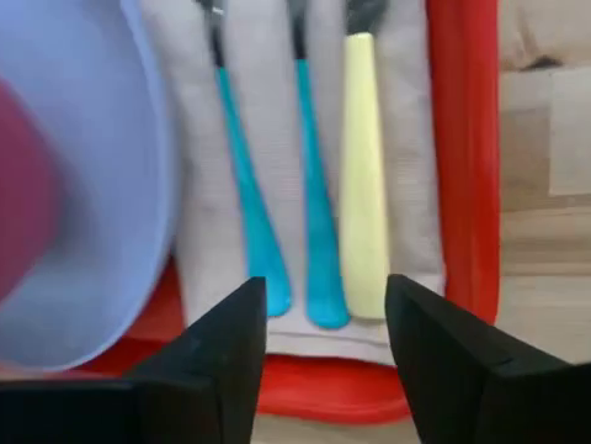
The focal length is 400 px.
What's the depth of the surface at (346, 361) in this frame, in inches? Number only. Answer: 7.1
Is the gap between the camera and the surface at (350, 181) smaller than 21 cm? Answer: yes
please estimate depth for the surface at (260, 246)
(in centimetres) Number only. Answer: 18.1
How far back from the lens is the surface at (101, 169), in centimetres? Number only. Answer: 20.5
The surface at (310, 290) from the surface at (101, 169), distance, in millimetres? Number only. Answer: 125
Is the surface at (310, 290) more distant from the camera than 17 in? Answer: no
